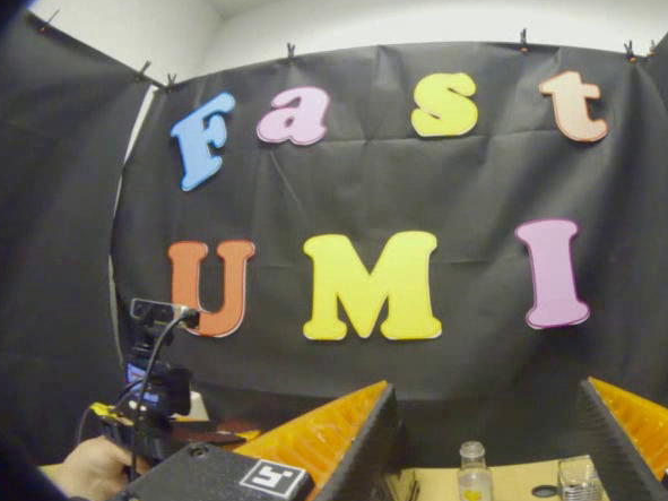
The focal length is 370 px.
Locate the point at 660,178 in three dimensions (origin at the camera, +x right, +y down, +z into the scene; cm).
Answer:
(85.3, -23.4, 66.4)

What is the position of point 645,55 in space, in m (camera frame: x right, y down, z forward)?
(0.963, -0.793, 0.719)

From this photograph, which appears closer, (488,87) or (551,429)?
(551,429)

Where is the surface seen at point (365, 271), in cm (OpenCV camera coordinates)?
(8.0, 6.2, 92.9)

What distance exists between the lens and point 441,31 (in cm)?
105.0

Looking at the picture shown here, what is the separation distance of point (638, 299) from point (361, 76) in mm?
1126

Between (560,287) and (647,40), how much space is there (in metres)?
1.13

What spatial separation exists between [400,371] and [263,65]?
121.5 cm

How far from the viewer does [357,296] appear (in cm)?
92.0

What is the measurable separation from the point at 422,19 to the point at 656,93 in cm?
114.8

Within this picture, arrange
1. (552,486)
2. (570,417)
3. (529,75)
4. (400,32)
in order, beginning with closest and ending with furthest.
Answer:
(552,486) < (570,417) < (529,75) < (400,32)

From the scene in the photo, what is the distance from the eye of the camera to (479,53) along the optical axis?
3.164 feet

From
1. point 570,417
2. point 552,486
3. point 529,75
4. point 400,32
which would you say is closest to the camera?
point 552,486

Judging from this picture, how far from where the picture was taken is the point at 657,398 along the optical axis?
0.57 meters

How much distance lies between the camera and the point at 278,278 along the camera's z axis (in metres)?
0.98

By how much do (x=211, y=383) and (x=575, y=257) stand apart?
3.528ft

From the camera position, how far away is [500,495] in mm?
511

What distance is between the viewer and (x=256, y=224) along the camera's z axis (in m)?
1.03

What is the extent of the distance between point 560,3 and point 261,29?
66.61 inches

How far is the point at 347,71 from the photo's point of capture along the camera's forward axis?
1081 mm

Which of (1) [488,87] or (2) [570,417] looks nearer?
(2) [570,417]

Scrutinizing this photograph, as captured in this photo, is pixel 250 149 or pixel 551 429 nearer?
pixel 551 429

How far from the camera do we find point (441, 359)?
82.0cm
